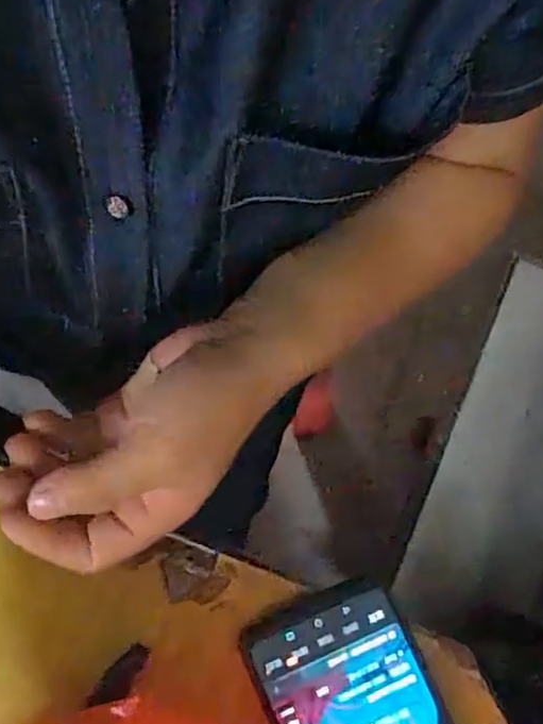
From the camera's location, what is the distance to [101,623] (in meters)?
0.316

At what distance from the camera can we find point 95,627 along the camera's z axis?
315 millimetres

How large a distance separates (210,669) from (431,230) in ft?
0.784

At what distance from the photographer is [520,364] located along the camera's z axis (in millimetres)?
648

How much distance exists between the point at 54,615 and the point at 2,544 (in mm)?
43

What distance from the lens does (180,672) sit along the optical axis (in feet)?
1.004

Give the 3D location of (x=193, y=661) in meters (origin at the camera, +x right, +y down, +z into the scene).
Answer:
(-0.037, 0.143, 0.307)

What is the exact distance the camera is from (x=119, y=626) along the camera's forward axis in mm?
316

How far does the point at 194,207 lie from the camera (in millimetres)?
261

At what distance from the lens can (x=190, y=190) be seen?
0.254 metres

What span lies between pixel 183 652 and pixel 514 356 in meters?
0.466

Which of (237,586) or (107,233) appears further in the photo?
(237,586)

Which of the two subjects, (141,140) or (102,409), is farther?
(102,409)

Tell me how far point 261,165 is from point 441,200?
118 mm

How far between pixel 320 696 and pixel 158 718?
7.6cm

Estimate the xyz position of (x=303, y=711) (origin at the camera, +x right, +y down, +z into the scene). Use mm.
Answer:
(15, 162, 296)

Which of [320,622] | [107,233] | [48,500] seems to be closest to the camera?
[48,500]

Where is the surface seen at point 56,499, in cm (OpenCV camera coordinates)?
(-7.7, 4.9, 23.5)

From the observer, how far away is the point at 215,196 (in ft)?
0.849

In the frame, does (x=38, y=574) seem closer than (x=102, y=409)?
No

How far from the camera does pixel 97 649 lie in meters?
0.311

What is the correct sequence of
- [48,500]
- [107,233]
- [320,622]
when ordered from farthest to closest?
1. [320,622]
2. [107,233]
3. [48,500]
